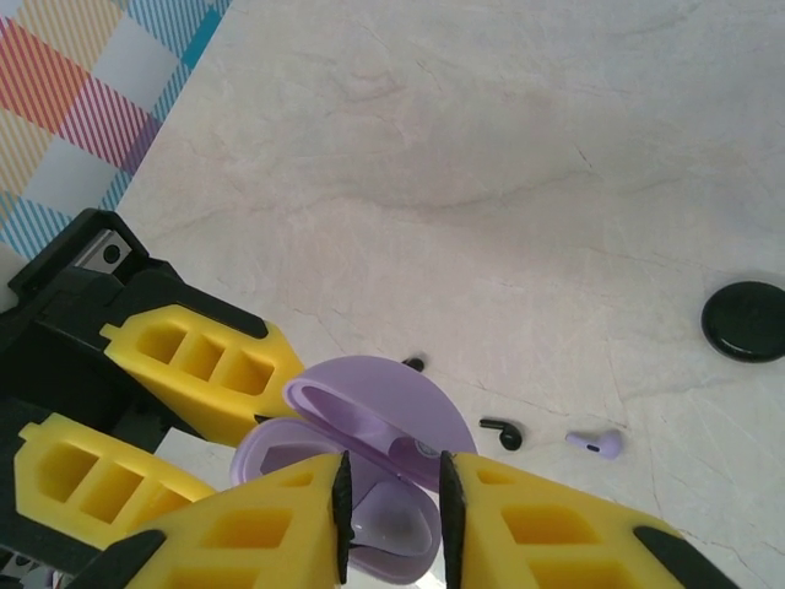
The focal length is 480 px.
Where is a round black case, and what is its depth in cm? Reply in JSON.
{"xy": [745, 322], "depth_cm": 28.2}
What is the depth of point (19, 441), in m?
0.103
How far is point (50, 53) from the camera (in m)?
0.553
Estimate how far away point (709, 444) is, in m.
0.289
